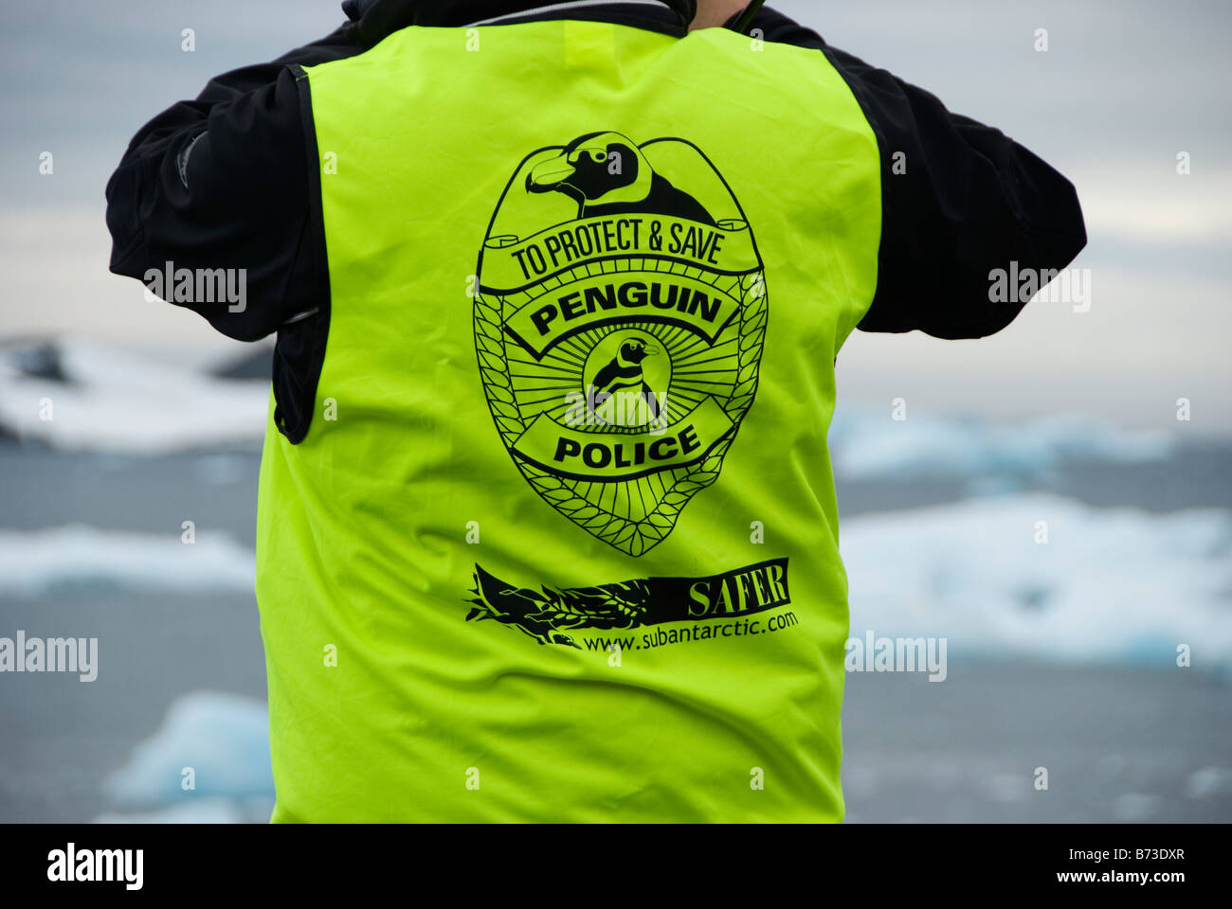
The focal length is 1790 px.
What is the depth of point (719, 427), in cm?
123.6
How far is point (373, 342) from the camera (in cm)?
118.5
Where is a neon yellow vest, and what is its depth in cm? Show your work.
Location: (570, 434)
Edges: (521, 815), (626, 27)
Apparent size = √((626 − 521)² + (815 − 27)²) = 795 px
Actual size ≈ 54.0 cm
Distance = focal length × actual size ÷ apparent size = 1790 × 54.0 ÷ 795 = 121.6 cm
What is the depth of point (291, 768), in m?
1.265
